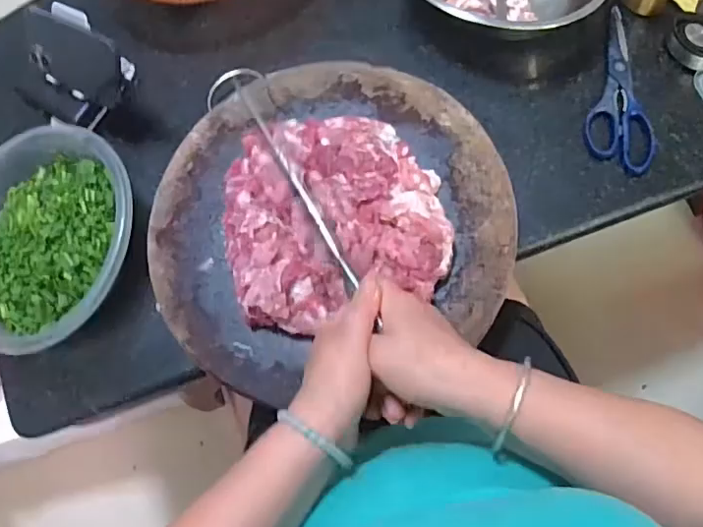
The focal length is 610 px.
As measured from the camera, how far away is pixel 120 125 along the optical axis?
65.5cm

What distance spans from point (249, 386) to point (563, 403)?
0.269 meters

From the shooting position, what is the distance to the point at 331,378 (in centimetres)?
37.5

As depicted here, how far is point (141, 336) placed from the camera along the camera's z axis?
0.572 metres

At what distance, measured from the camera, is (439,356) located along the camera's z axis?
373 millimetres

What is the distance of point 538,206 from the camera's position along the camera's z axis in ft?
1.833

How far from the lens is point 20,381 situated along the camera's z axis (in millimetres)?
571

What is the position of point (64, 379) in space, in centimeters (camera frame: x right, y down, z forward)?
(-29.6, 11.5, 56.6)

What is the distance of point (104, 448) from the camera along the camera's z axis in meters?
1.025

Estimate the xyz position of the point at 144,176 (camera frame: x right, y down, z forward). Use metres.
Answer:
(-0.217, -0.095, 0.612)

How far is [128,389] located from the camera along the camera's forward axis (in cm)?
56.6

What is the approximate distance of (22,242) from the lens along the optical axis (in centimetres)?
54.8

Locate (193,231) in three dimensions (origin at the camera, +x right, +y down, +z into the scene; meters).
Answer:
(-0.144, -0.030, 0.543)
